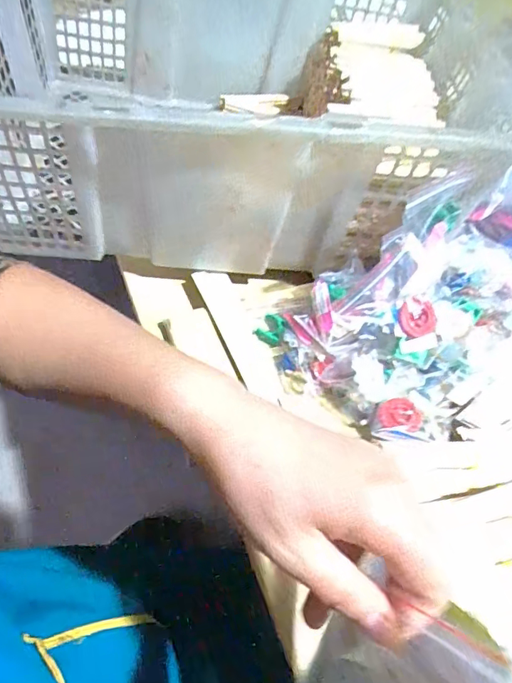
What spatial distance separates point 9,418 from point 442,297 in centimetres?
108.8

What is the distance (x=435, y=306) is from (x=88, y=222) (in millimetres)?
317

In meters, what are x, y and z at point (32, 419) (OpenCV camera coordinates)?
(-0.588, 0.206, 1.151)

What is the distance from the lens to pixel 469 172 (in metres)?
0.40

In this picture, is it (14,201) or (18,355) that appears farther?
(14,201)

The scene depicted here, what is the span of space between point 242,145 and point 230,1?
0.34 meters

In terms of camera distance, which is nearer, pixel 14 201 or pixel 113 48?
pixel 14 201

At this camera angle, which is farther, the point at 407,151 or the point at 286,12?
the point at 286,12

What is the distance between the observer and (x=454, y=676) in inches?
8.26

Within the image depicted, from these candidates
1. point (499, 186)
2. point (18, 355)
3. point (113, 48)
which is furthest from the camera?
point (113, 48)

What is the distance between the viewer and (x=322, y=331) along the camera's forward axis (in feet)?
1.39

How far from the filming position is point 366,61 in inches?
23.13

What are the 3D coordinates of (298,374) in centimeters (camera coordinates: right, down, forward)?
(3.5, 3.2, 43.1)

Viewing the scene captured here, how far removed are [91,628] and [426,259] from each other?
43.4 centimetres

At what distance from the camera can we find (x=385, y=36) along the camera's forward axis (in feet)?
2.13

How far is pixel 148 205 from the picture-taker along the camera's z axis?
422 mm

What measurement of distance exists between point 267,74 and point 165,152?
0.40m

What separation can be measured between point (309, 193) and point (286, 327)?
115 mm

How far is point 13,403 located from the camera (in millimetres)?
1139

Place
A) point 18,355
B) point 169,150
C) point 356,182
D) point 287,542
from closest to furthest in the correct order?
point 287,542
point 18,355
point 169,150
point 356,182

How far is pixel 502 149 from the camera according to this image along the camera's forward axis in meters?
0.39

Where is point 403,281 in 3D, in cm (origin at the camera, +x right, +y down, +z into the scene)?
(11.8, -4.6, 41.9)

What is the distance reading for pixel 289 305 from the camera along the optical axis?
0.48 m
